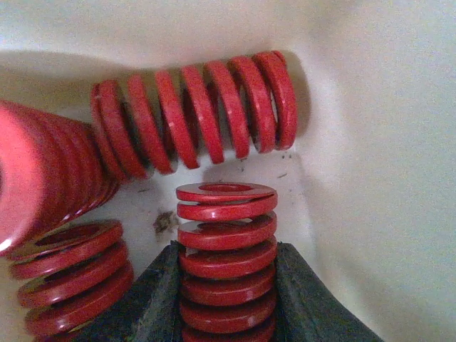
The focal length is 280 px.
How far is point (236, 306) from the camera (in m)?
0.078
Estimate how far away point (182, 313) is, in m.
0.079
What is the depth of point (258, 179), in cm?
10.8
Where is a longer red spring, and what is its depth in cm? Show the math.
Position in the image: (226, 256)
Endpoints: (179, 262), (273, 262)
Span in the image = 273 - 179 = 94 px
Physical span: about 2.7 cm
Distance from the camera = focal length * physical span / span in the image = 280 * 2.7 / 94 = 8.0 cm
